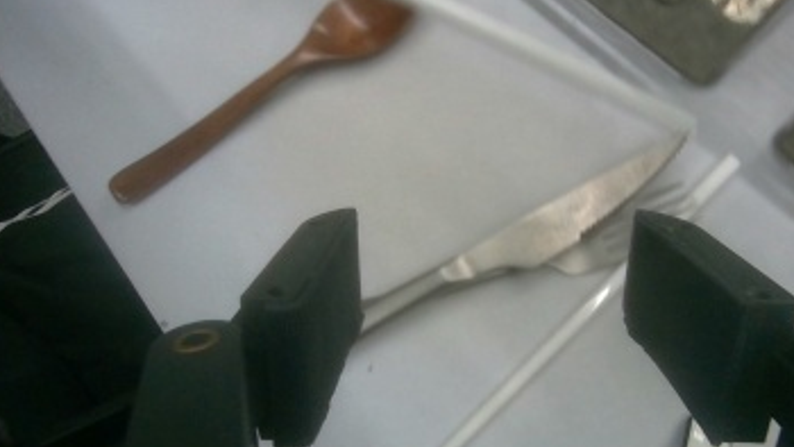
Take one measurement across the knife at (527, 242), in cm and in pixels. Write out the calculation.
True size ≈ 2.0 cm
Endpoints: (516, 221), (538, 263)
Size in pixels = √((538 − 516)² + (263 − 221)²) = 47 px
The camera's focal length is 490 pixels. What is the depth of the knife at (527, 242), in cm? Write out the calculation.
Distance = focal length × true size / size in pixels = 490 × 2.0 / 47 = 20.9 cm
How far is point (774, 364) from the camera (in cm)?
6.9
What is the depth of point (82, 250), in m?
0.27
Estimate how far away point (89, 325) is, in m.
0.26
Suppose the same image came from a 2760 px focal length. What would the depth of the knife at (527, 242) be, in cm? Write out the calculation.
Distance = focal length × true size / size in pixels = 2760 × 2.0 / 47 = 117.4 cm
